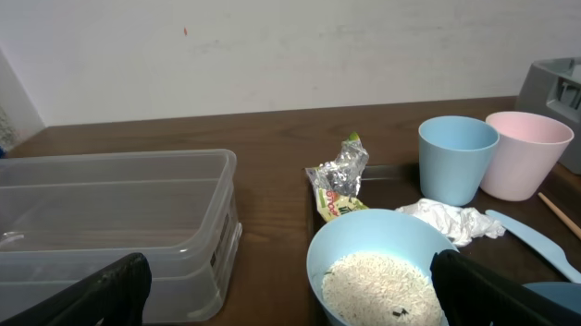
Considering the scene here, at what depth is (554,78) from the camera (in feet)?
1.312

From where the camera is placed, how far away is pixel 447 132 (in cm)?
34.1

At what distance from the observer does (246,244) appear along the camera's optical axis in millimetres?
319

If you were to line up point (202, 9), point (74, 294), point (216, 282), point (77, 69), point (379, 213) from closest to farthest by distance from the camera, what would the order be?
point (74, 294) < point (216, 282) < point (379, 213) < point (202, 9) < point (77, 69)

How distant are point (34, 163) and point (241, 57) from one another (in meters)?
0.361

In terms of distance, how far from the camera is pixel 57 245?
0.337 metres

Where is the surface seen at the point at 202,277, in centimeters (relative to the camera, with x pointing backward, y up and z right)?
(-21.9, -8.4, -6.5)

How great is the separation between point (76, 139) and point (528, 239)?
0.716m

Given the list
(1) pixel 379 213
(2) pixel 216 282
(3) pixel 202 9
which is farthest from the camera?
(3) pixel 202 9

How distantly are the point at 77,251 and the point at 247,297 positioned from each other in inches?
5.41

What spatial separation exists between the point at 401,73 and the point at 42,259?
0.577 metres

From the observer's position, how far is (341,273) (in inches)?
10.29

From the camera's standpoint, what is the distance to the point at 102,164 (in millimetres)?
305

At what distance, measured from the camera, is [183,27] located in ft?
1.740

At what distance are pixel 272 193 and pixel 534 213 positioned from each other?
0.293m

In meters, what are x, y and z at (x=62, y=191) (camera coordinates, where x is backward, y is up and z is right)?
(-0.326, -0.031, -0.249)

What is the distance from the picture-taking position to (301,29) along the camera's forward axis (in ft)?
1.735

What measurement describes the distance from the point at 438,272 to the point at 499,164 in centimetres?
28.4

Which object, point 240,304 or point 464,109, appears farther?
point 464,109

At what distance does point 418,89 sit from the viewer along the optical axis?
58.4cm

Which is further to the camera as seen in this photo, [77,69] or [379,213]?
[77,69]

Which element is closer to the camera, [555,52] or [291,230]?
[291,230]

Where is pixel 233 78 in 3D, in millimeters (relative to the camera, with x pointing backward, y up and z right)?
(-580, 163, -110)
